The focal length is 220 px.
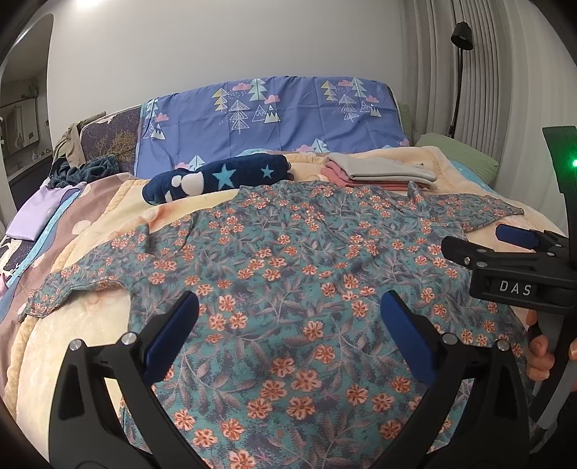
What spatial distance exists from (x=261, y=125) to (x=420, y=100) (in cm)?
116.5

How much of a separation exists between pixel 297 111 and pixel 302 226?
0.93 metres

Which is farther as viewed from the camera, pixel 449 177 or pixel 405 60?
pixel 405 60

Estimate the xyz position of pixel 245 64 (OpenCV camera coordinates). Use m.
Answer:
(-0.255, -0.961, 1.013)

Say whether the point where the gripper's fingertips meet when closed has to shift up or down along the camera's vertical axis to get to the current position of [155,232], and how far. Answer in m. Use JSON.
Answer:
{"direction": "up", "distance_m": 0.030}

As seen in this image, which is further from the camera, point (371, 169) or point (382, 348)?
point (371, 169)

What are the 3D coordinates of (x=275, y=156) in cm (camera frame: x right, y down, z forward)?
(-3.0, -16.0, 46.6)

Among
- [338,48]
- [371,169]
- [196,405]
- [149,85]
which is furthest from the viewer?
[338,48]

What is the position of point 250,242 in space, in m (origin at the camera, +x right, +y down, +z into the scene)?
(-0.054, 0.019, 0.305)

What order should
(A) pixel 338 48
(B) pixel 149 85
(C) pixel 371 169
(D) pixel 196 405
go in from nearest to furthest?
(D) pixel 196 405 < (C) pixel 371 169 < (B) pixel 149 85 < (A) pixel 338 48

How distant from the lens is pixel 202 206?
39.5 cm

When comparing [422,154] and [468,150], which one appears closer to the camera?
[422,154]

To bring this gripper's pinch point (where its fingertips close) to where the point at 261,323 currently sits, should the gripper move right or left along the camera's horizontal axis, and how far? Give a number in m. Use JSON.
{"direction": "left", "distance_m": 0.026}

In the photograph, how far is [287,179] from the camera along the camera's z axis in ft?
1.54

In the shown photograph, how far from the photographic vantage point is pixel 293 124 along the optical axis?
103.9cm

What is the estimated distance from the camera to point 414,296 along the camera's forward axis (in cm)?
20.6

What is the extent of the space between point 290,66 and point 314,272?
1320 millimetres

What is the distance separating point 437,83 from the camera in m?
0.96

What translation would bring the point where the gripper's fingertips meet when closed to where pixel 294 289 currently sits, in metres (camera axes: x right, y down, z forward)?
(0.006, 0.029, 0.100)

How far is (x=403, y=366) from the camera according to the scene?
5.74 inches

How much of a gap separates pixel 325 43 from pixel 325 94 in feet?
1.46

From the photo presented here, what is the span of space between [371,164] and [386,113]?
91.8cm

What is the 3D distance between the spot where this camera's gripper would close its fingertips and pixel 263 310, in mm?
93

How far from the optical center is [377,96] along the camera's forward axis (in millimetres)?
1098

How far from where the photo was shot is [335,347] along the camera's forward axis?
0.563 ft

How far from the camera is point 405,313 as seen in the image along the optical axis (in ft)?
0.28

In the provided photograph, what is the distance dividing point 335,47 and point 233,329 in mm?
1595
